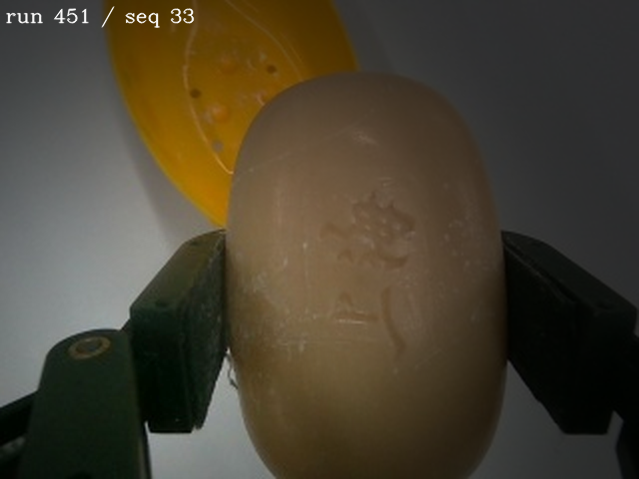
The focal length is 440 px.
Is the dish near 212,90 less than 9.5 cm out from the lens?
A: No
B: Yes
A

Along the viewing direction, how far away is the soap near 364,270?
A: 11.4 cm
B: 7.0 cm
B

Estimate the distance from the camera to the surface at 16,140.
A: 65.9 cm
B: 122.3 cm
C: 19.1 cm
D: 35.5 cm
C

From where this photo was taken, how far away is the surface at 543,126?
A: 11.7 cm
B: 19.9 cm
B

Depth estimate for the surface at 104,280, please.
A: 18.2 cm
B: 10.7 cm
A

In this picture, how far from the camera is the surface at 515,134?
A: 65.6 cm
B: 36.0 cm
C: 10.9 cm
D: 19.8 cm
D

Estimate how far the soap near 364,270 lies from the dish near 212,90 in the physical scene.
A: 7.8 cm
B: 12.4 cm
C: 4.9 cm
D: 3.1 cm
B

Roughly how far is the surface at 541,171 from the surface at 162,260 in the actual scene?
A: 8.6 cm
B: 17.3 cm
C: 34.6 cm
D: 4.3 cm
B

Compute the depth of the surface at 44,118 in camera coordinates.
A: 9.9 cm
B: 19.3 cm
B

